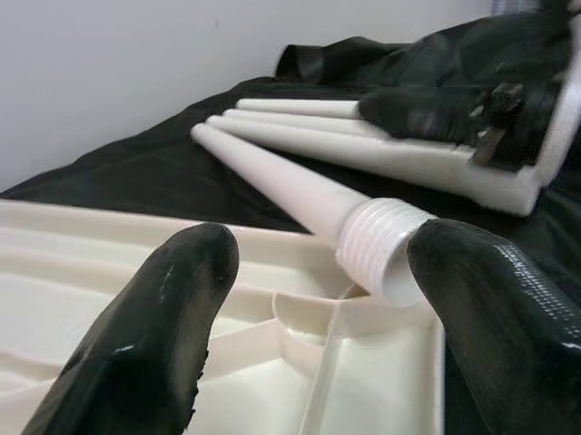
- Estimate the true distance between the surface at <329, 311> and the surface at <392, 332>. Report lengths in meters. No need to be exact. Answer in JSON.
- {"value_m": 0.04}
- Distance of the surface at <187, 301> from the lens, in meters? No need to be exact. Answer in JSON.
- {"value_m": 0.07}
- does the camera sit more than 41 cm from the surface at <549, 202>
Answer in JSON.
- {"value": false}
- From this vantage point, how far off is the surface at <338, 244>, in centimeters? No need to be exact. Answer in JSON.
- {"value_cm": 20}
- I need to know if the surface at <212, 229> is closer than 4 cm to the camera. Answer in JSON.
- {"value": false}
